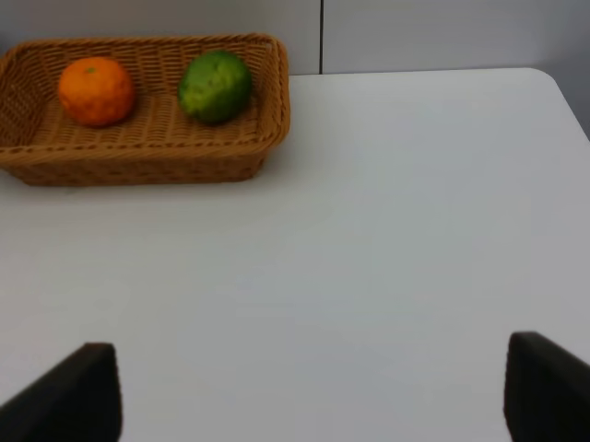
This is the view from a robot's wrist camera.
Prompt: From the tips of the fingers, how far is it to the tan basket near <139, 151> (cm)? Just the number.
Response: 39.9

